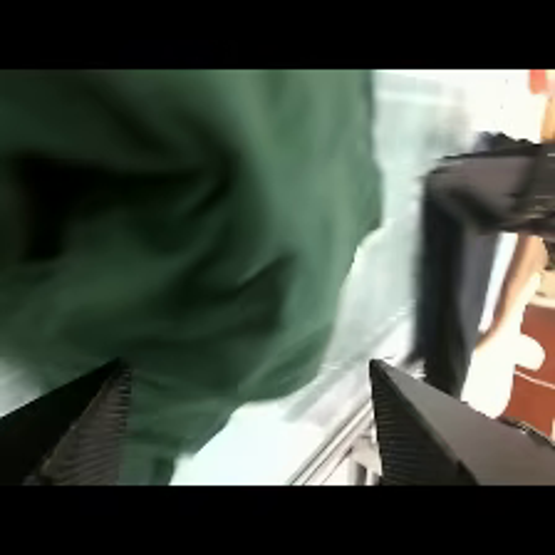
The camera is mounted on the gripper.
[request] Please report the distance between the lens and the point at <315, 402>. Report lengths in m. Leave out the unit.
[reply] 0.457
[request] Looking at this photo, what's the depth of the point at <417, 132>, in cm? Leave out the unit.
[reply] 55.1
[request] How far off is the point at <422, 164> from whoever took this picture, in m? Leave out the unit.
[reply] 0.583
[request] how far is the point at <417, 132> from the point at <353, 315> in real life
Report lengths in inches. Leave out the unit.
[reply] 7.4
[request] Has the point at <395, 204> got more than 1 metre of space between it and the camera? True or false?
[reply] false
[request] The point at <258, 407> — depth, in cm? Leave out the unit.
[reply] 38.0
